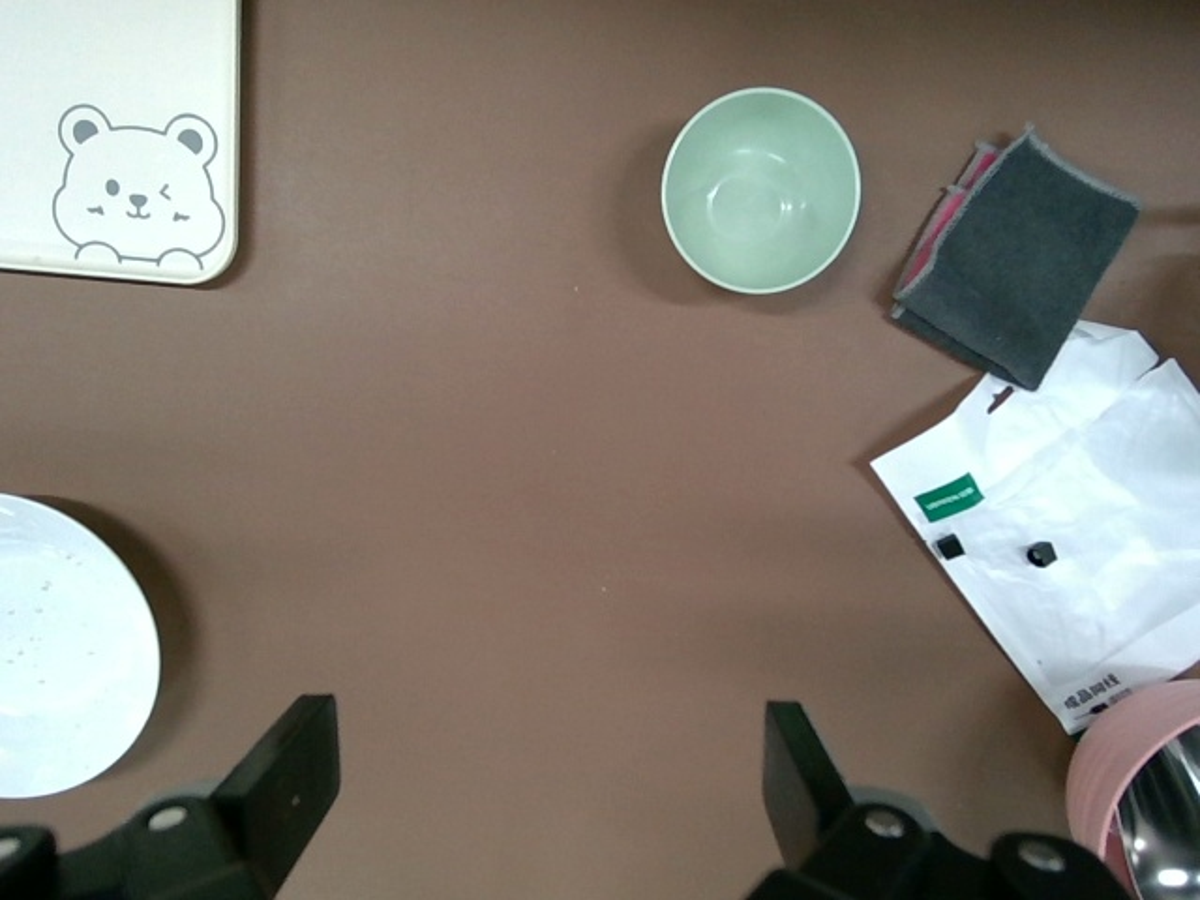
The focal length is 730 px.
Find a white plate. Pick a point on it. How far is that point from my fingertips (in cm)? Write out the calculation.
Where the fingertips would meet: pixel (557, 717), depth ≈ 16.4 cm
White plate: pixel (77, 627), depth ≈ 53.1 cm
Ahead = object depth - fingertip depth = 53.1 - 16.4 = 36.7 cm
Right of the fingertips ≈ -37.9 cm
Down from the fingertips ≈ 6.9 cm
Distance = √(ahead² + right² + down²) = √(36.7² + (-37.9)² + 6.9²) = 53.2 cm
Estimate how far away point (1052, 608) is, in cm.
52.9
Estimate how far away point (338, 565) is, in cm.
52.9
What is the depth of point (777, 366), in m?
0.508
